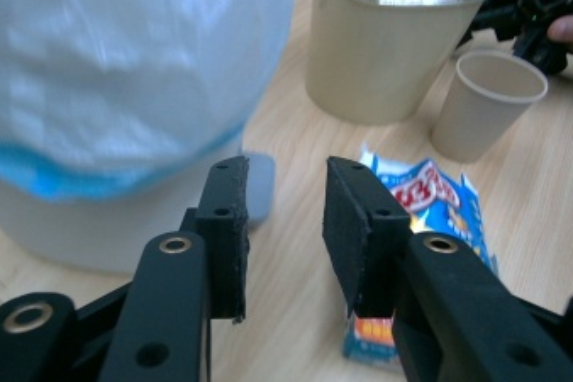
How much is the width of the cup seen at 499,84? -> 0.065m
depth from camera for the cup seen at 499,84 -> 0.345m
